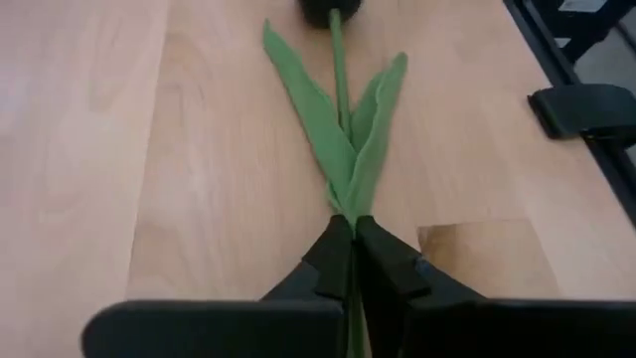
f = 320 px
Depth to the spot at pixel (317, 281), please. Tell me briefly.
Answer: Looks like 6.4 centimetres.
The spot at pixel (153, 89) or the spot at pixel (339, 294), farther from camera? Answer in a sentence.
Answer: The farther one is the spot at pixel (153, 89).
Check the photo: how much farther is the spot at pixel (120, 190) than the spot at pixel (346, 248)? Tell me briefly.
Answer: by 5.1 centimetres
